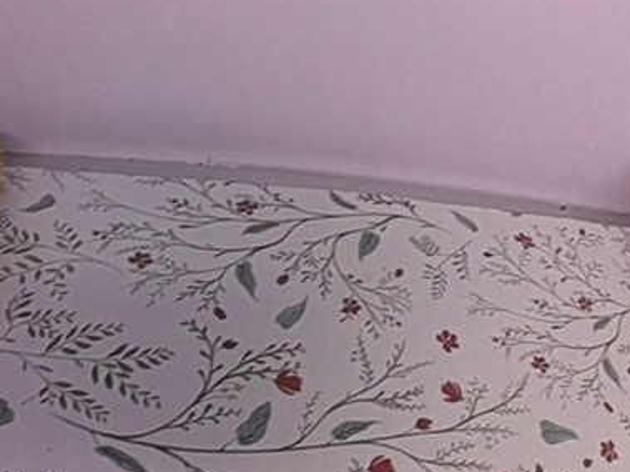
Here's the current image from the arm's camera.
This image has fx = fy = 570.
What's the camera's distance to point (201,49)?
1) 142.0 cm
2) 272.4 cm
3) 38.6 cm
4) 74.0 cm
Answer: 3)
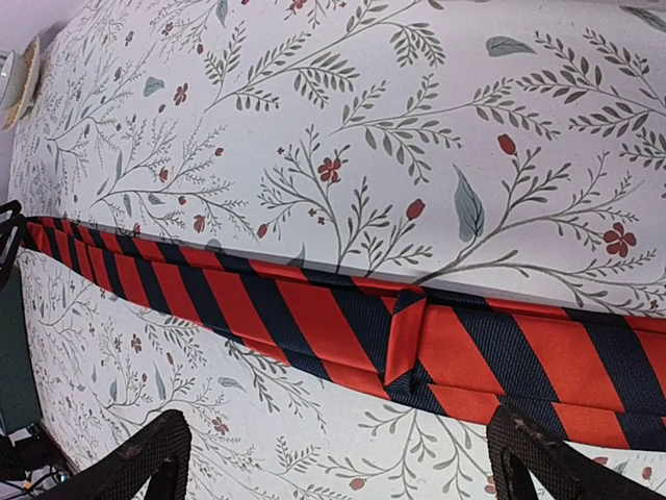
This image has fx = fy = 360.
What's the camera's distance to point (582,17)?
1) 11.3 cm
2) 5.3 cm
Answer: 1)
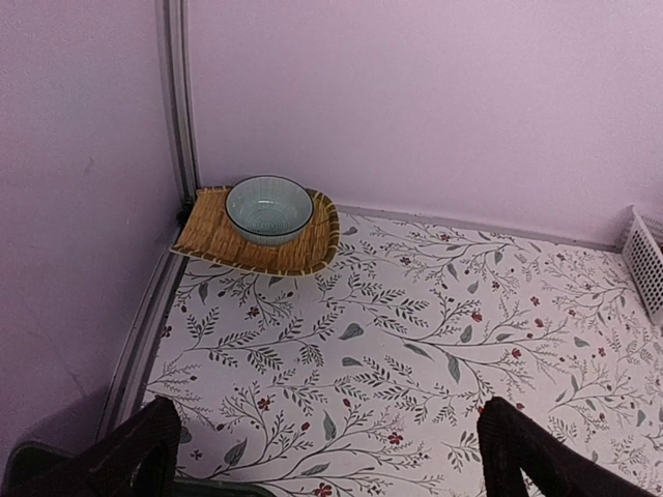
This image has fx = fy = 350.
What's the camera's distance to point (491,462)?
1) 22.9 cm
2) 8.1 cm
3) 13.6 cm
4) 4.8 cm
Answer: 2)
